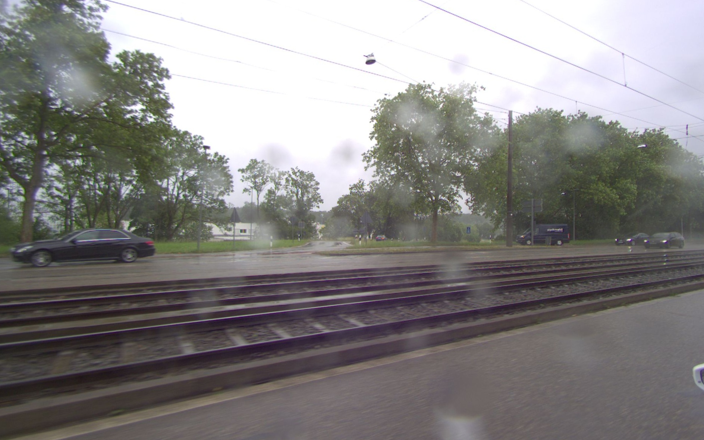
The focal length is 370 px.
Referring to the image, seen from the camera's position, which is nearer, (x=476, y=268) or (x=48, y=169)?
(x=476, y=268)

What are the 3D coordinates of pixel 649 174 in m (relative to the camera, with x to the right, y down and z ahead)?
(40.88, -5.97, 50.19)

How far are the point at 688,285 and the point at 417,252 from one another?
12.5 meters

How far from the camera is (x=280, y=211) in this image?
65.8 m

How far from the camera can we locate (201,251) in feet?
75.2

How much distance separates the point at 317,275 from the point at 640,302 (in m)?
7.50

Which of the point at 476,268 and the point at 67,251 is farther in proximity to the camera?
the point at 67,251

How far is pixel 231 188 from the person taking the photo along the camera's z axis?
50.2 metres

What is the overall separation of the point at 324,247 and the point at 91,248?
11.7 metres

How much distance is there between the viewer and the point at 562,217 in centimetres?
5456

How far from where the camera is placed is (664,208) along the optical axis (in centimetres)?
5959

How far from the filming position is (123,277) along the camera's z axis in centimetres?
998

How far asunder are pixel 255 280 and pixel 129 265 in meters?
6.48

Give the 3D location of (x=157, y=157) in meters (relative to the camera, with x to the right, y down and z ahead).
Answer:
(-11.12, -3.44, 21.16)

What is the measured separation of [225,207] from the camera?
4742cm

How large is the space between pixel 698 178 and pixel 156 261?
8741 cm

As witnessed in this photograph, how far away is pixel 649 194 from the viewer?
52.4 meters

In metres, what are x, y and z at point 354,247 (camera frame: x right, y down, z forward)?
(0.19, 1.71, 23.38)

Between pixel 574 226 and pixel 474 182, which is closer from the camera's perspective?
pixel 474 182

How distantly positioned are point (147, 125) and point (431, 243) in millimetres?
20599

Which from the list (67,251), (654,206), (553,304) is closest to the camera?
(553,304)

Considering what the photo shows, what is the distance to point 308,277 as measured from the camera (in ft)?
32.6

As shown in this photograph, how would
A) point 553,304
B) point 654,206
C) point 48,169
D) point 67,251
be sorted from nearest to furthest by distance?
point 553,304 → point 67,251 → point 48,169 → point 654,206
